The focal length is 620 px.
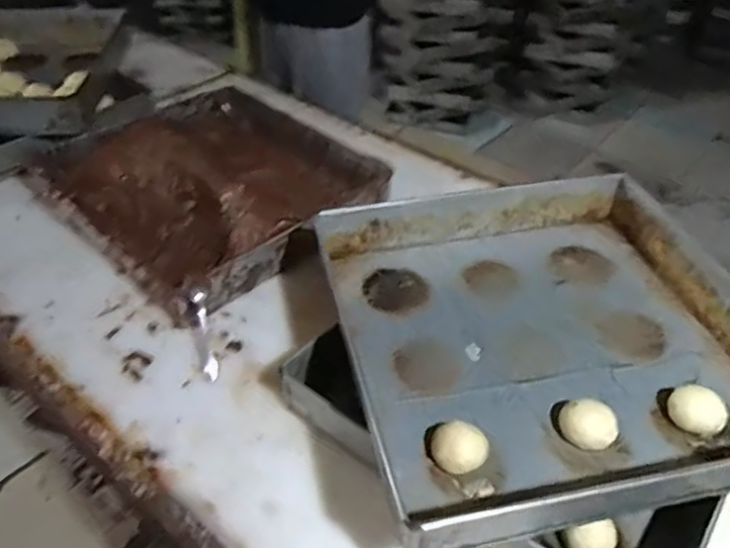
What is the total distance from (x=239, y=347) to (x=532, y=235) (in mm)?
401

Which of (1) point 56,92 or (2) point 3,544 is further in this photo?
(2) point 3,544

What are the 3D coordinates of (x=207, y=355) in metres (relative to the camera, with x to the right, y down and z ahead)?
(-0.191, 0.099, 0.748)

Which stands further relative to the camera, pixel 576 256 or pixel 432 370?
pixel 576 256

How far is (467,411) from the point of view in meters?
0.615

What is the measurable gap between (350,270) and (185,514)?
330mm

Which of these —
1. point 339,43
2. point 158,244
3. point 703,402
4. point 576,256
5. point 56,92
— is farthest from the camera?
point 339,43

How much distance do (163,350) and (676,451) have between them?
22.37 inches

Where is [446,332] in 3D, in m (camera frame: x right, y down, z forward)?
(0.091, 0.066, 0.696)

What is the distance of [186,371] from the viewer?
732 millimetres

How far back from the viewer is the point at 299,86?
1634mm

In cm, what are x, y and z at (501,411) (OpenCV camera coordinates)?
(13.4, 13.6, 61.4)

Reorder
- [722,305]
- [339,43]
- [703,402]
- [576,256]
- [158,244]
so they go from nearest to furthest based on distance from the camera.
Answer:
[703,402] < [722,305] < [576,256] < [158,244] < [339,43]

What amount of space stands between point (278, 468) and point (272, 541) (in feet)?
0.249

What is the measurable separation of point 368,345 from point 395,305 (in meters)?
0.075

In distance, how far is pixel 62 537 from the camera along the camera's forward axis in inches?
56.69

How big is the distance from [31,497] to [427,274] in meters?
1.370

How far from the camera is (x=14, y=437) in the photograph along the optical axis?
1.751m

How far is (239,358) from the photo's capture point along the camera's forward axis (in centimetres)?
75.6

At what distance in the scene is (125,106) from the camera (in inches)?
43.92

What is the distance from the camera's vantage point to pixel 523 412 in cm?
61.2

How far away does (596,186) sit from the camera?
0.807 metres

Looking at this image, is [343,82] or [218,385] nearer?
[218,385]
